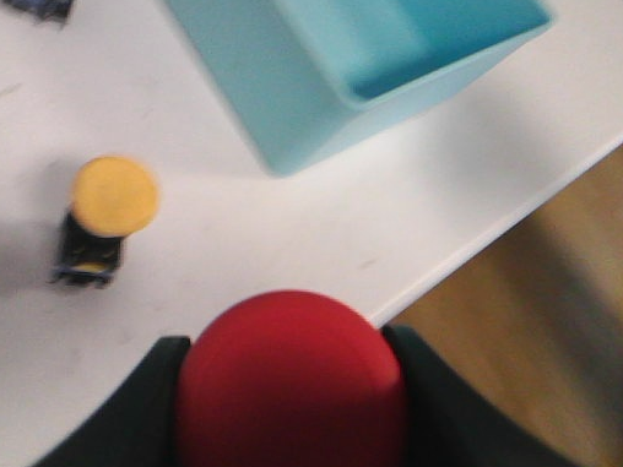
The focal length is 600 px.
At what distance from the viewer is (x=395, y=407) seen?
8.8 centimetres

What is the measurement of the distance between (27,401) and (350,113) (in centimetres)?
21.5

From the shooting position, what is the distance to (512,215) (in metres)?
0.480

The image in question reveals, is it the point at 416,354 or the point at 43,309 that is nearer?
the point at 416,354

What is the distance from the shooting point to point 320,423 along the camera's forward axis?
0.276 ft

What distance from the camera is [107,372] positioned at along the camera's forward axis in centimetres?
30.5

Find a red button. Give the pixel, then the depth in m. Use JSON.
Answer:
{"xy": [291, 387], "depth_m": 0.085}

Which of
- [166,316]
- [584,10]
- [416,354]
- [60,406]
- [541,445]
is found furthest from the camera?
[584,10]

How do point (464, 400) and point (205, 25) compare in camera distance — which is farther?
point (205, 25)

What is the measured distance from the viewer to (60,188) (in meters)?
0.326

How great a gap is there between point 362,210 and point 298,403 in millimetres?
335

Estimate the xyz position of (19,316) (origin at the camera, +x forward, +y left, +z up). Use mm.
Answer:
(295, 142, -40)

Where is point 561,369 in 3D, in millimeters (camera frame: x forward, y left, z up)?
(1377, -550, -298)

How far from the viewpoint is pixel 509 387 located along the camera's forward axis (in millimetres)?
1297

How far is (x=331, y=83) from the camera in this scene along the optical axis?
0.317m

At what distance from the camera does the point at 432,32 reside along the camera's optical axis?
0.510 metres

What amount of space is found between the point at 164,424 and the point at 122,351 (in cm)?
24.4

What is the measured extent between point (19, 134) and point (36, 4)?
88 millimetres
